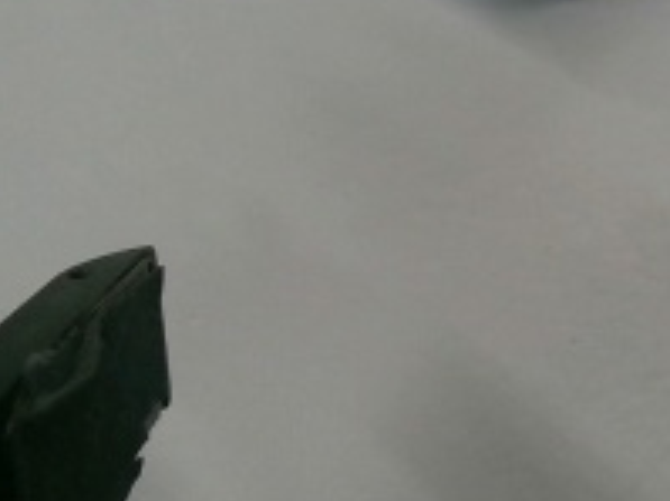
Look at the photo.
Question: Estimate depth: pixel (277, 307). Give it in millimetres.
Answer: 167mm.

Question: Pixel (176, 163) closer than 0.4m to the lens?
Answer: Yes.

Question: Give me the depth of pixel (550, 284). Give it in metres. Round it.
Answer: 0.16m.

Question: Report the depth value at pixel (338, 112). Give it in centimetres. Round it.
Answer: 19cm.

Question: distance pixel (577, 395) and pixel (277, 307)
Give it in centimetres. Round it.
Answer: 7cm.

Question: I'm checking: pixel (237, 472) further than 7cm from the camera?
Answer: Yes.

